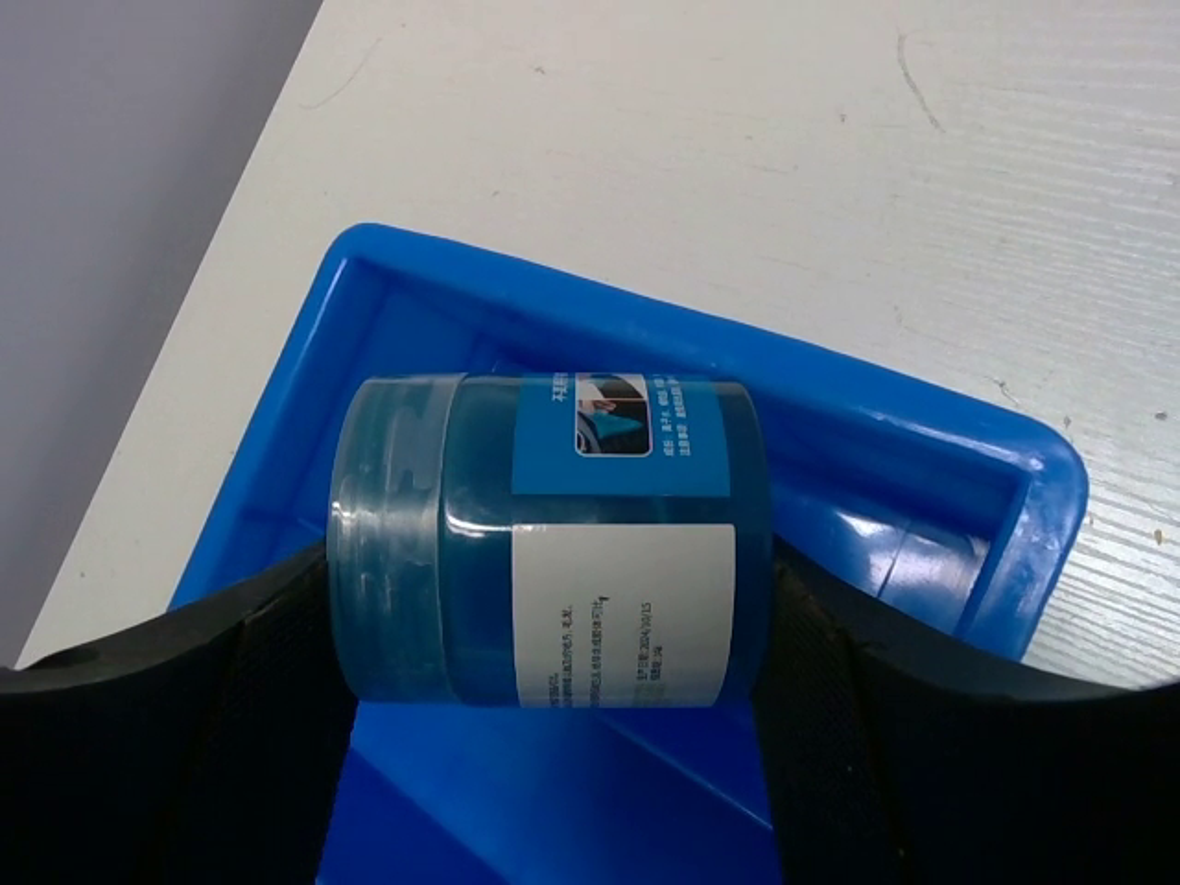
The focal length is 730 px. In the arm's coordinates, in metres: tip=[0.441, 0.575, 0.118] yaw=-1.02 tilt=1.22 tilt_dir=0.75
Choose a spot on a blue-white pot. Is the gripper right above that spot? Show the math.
Blue-white pot: at (544, 471)
Where the gripper would land: (559, 533)
Error right in the picture ~ 0.021 m (measured in the arm's xy plane; from this camera angle, the point appears left of the landing spot)
Error up in the picture ~ 0.001 m
Picture right, in the arm's axes = (cos(yaw), sin(yaw)) = (cos(-1.02), sin(-1.02)) = (0.523, -0.852)
Picture up, in the arm's axes = (-sin(yaw), cos(yaw)) = (0.852, 0.523)
Move = error right * picture right + error up * picture up = 0.021 * (0.523, -0.852) + 0.001 * (0.852, 0.523) = (0.012, -0.017) m
Goal = tip + move = (0.441, 0.575) + (0.012, -0.017) = (0.453, 0.558) m
Distance to move = sqrt(0.012**2 + (-0.017)**2) = 0.021 m
Lined up (within 0.02 m)? 0.021 >= 0.02, so no
